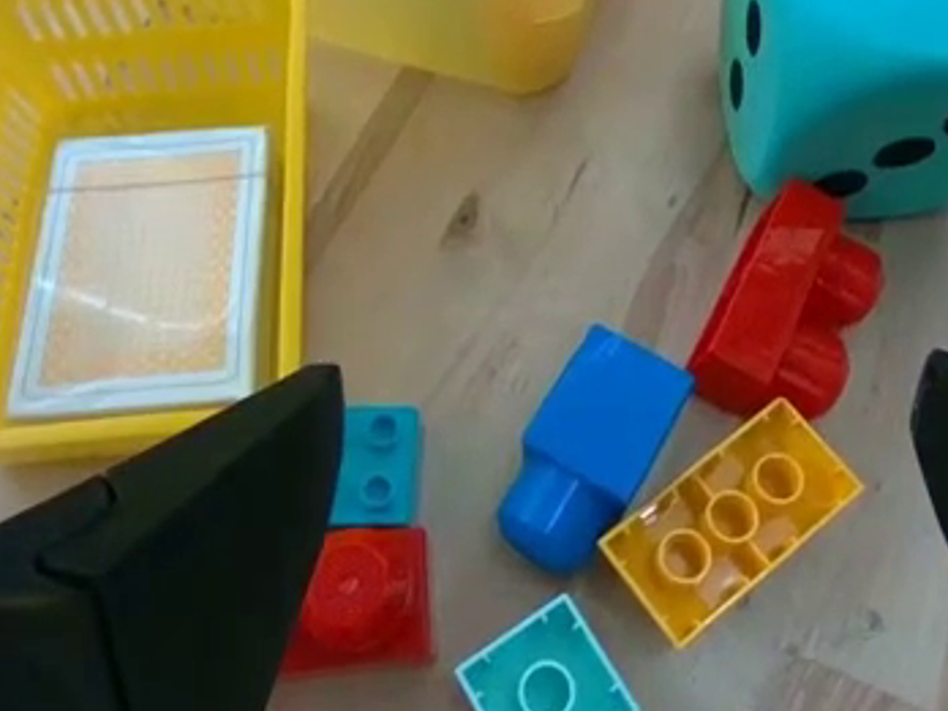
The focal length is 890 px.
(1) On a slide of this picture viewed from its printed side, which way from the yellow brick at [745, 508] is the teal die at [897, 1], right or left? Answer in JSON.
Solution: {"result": "right"}
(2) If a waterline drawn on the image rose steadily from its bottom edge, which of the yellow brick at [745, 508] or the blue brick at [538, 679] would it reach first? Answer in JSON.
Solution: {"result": "the blue brick"}
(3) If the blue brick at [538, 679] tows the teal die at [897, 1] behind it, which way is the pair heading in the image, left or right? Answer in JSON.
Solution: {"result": "left"}
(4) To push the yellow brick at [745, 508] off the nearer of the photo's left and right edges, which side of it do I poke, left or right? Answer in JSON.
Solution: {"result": "left"}
